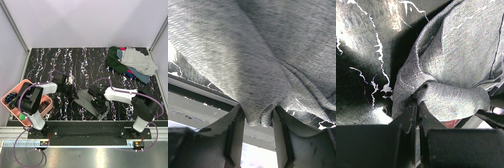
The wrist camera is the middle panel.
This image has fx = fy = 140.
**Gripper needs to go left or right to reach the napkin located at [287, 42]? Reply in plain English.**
Relative to the gripper, the napkin located at [287, 42] is on the right.

